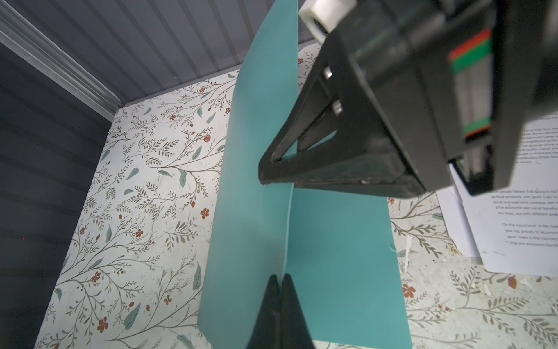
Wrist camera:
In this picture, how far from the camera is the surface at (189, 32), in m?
Around 0.443 m.
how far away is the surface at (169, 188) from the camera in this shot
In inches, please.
Somewhere near 14.6 in.
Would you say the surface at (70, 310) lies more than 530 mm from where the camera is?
No
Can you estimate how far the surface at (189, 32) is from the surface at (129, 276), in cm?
Approximately 47.4 cm.
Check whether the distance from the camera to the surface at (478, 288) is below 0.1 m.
No
